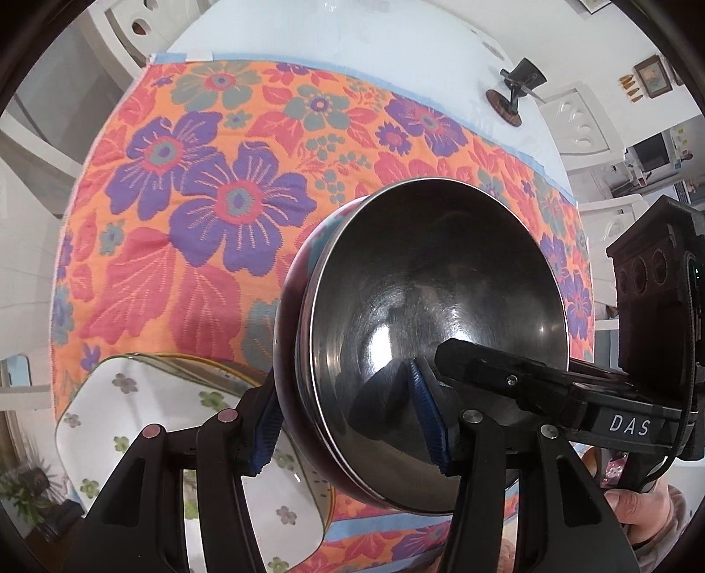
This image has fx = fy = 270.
From the viewpoint of this photo, the spot at (142, 212) is 158 millimeters away.
Of the spot at (330, 486) and the small dark stand near (513, 91), the camera is closer to the spot at (330, 486).
The distance separating the floral tablecloth near (185, 229) and the spot at (294, 517) is roughly 216 millimeters.
When the floral tablecloth near (185, 229) and the spot at (358, 61) are compared by camera distance, the farther is the spot at (358, 61).
